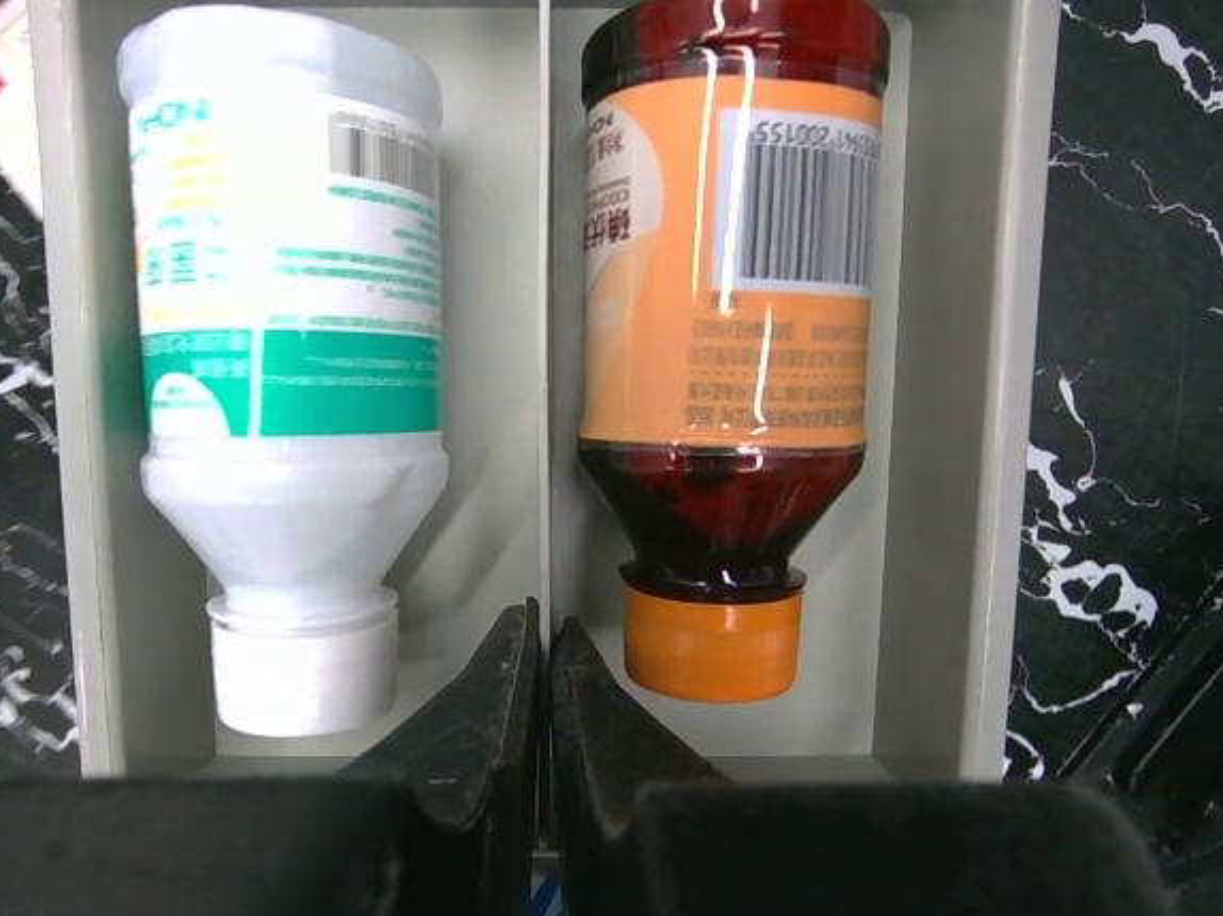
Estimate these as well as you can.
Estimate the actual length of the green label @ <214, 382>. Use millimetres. Approximately 40 mm
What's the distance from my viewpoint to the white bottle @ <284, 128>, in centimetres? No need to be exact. Approximately 10 cm
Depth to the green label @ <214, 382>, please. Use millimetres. Approximately 109 mm
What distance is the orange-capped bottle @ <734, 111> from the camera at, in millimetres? Approximately 105 mm
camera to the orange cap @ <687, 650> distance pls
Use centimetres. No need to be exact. Approximately 12 cm
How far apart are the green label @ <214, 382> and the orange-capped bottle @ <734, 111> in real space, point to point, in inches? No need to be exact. Approximately 3 in
